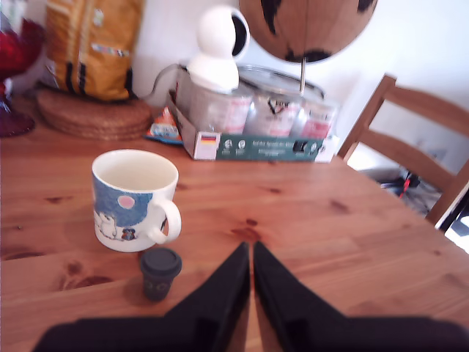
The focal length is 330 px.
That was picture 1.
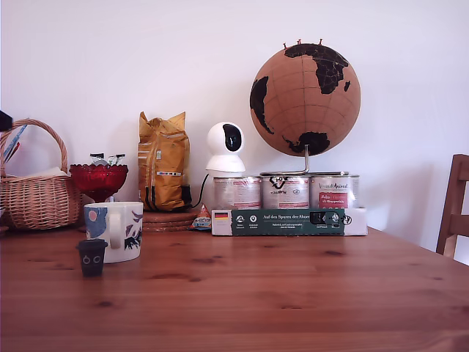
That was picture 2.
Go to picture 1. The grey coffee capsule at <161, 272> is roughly 1.2 in across.
